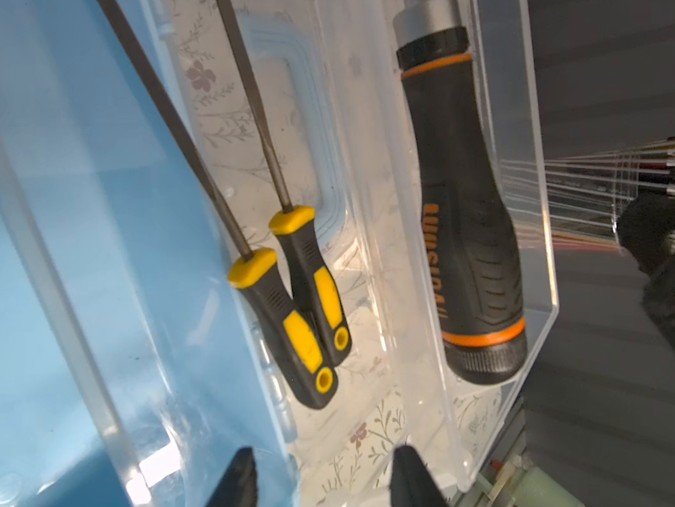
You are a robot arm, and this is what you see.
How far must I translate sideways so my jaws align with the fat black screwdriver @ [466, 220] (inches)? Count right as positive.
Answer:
+2.0
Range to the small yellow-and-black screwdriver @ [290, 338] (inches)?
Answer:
5.8
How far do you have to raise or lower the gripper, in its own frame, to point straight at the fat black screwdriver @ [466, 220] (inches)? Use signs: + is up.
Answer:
+0.9
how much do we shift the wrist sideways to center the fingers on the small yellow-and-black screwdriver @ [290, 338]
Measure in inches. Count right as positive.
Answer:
-0.4
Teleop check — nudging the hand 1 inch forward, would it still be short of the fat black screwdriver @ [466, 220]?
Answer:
Yep
